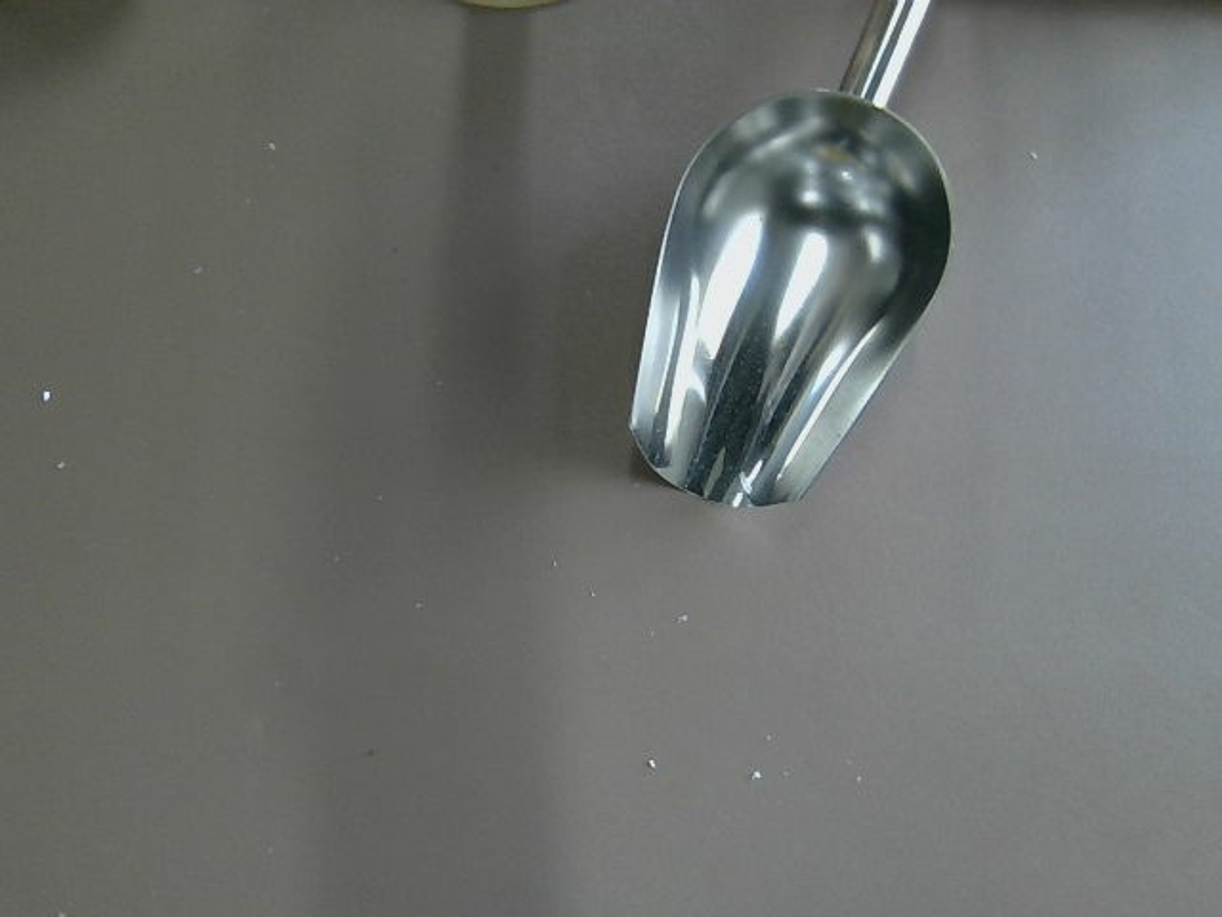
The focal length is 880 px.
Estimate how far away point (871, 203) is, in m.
0.315
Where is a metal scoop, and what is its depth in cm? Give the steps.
Pixel: (793, 373)
Edge pixels: (670, 213), (940, 281)
Size in the image = √((940 - 670)² + (281 - 213)²) = 278 px
Real size ≈ 9.7 cm
Distance = focal length · real size / size in the image = 880 · 9.7 / 278 = 30.7 cm
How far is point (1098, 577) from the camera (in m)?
0.336
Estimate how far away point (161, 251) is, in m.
0.348
